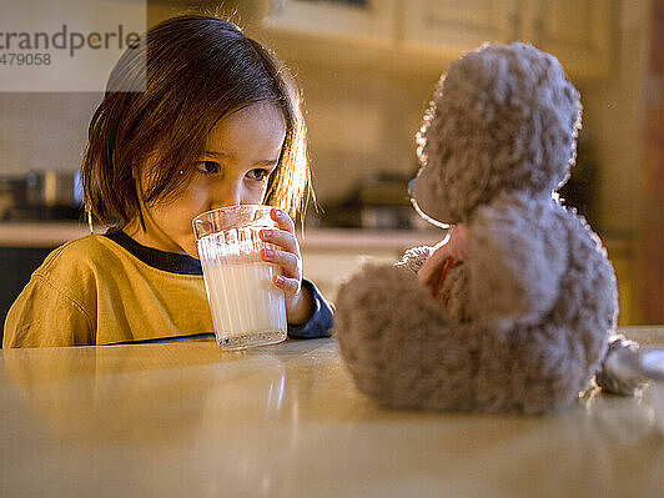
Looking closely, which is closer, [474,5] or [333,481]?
[333,481]

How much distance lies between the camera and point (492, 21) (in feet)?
8.54

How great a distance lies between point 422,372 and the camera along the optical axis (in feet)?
1.17

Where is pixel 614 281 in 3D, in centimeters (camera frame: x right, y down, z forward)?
(15, 2, 37)

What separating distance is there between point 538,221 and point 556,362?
7 cm

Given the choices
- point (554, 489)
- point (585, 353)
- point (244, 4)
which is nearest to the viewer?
point (554, 489)

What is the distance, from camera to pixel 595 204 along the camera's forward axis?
110 inches

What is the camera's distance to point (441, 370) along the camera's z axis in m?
0.35

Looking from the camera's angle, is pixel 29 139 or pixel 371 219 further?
pixel 371 219

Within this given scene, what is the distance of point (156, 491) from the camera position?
0.25m

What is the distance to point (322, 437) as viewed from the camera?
12.7 inches

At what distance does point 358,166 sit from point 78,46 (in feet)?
3.89

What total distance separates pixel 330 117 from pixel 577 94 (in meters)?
2.29

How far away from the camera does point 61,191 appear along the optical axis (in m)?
2.01

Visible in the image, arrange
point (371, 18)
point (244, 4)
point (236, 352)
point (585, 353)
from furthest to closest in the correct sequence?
1. point (371, 18)
2. point (244, 4)
3. point (236, 352)
4. point (585, 353)

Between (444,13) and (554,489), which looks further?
(444,13)

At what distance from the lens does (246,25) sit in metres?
1.50

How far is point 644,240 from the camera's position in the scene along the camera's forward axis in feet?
8.70

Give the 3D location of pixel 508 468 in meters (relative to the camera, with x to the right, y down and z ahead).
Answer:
(0.07, 0.09, 0.28)

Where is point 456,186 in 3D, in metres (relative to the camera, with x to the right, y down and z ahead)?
(0.07, -0.03, 0.36)

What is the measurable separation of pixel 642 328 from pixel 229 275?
0.51 m

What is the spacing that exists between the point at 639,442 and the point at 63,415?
0.29 m

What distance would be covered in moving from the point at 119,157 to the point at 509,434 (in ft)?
2.50
